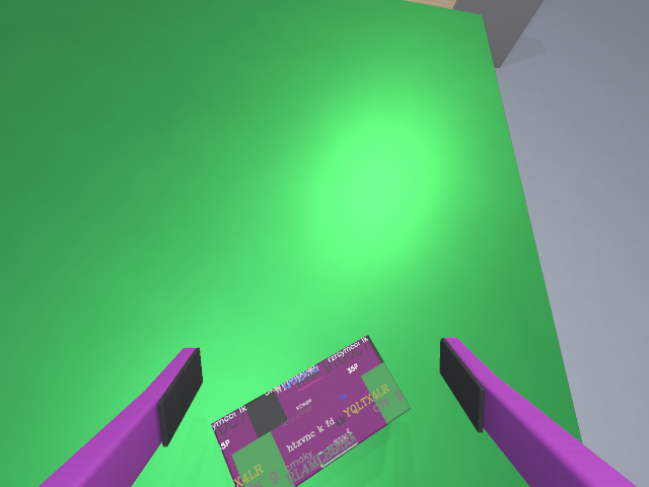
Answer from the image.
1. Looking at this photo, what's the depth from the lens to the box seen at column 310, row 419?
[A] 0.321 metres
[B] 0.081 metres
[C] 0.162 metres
[C]
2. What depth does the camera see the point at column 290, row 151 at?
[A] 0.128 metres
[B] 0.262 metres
[B]
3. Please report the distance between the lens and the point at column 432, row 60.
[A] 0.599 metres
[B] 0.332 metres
[B]
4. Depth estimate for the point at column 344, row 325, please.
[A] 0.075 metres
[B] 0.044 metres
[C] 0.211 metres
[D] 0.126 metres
[C]
